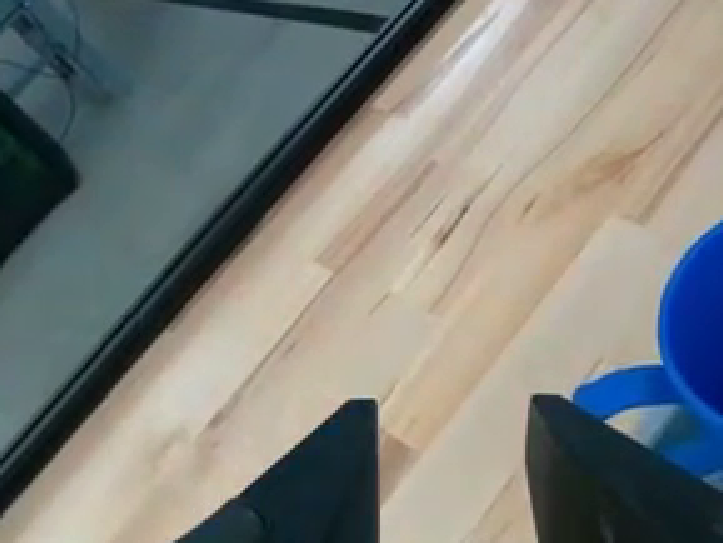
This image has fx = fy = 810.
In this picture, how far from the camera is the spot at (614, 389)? 24.3 cm
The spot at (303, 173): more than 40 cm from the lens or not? yes
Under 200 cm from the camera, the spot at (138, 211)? no
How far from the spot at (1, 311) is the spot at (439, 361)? 253.2 cm
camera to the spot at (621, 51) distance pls 46.5 cm
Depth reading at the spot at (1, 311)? 262.7 cm
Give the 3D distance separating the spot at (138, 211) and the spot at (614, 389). 244.9 cm
